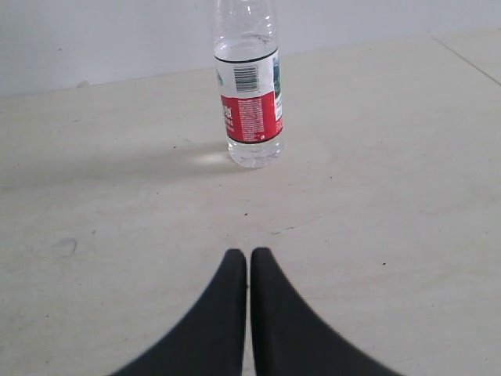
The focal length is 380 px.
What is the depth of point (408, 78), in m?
0.560
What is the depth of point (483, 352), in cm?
25.2
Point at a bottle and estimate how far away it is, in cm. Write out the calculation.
Position in the image: (246, 46)
Edge pixels: (219, 85), (279, 80)
Size in pixels = √((279 - 219)² + (85 - 80)²) = 60 px
Real size ≈ 5.9 cm
Distance from the camera = focal length × real size / size in pixels = 380 × 5.9 / 60 = 37.4 cm
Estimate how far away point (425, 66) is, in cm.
58.3
